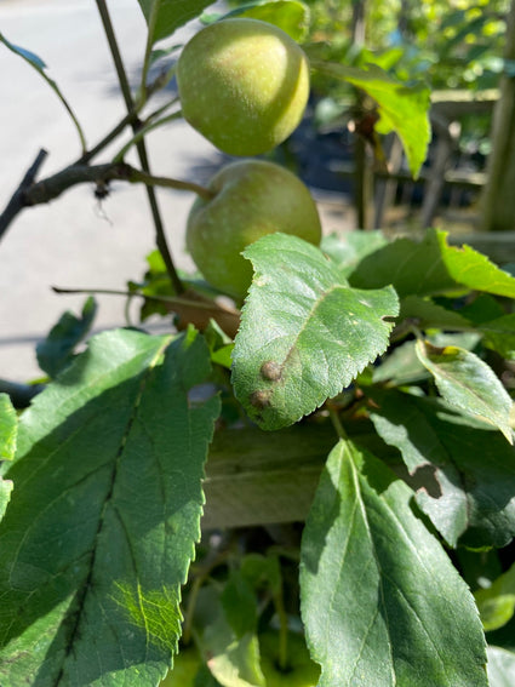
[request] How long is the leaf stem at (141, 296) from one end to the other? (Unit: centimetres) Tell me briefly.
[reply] Looks like 6.5 cm.
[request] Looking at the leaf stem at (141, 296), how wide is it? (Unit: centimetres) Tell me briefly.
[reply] Something like 0.2 cm.
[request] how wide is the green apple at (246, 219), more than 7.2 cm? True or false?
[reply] false
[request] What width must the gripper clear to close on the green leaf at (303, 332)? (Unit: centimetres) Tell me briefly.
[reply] About 4.3 cm, judging by the image.
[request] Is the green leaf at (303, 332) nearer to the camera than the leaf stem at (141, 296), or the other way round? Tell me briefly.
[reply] Closer: the green leaf
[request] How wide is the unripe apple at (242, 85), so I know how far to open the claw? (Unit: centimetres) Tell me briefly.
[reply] Around 4.9 cm, I'd say.
